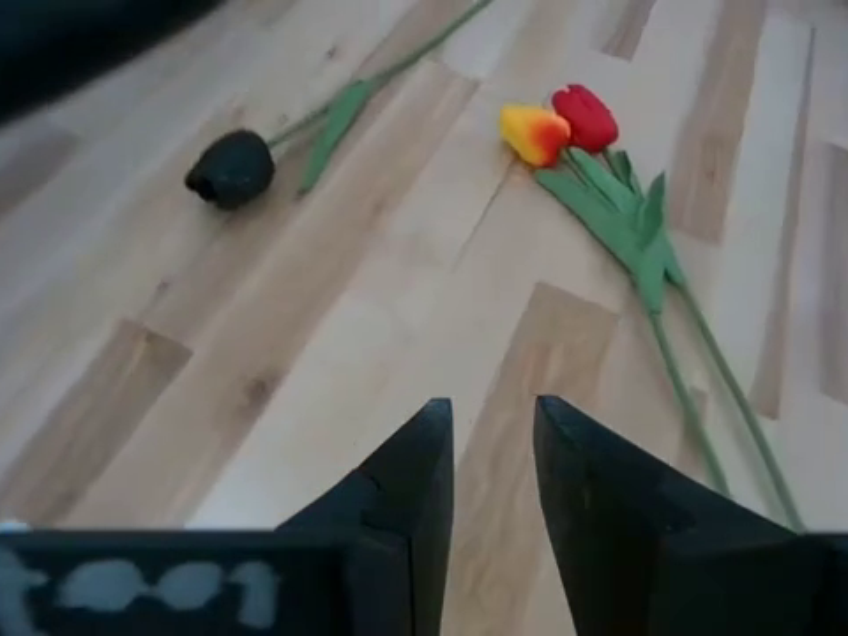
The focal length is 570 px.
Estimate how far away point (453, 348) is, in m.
0.28
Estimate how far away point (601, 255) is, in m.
0.32
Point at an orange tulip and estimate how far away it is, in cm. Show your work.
Position in the image: (536, 129)
Edge pixels: (500, 117), (561, 148)
Apparent size = sqrt((561 - 500)^2 + (148 - 117)^2) = 68 px
Physical size: about 4.2 cm
Depth = focal length * physical size / apparent size = 570 * 4.2 / 68 = 35.2 cm
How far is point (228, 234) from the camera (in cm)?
29.9
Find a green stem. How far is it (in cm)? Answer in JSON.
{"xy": [684, 290], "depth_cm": 31.0}
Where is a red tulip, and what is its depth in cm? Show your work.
Position in the image: (578, 105)
Edge pixels: (570, 85), (601, 148)
Apparent size = sqrt((601 - 570)^2 + (148 - 85)^2) = 70 px
Physical size: about 4.4 cm
Depth = focal length * physical size / apparent size = 570 * 4.4 / 70 = 35.8 cm
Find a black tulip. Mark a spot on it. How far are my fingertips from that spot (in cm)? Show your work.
Where the fingertips would meet: pixel (500, 423), depth: about 11.0 cm
Black tulip: pixel (228, 177), depth: about 28.5 cm
Forward = object depth - fingertip depth = 28.5 - 11.0 = 17.5 cm
Right of the fingertips: about -11.9 cm
Down from the fingertips: about -9.2 cm
Total distance = sqrt(forward^2 + right^2 + down^2) = sqrt(17.5^2 + (-11.9)^2 + (-9.2)^2) = 23.1 cm
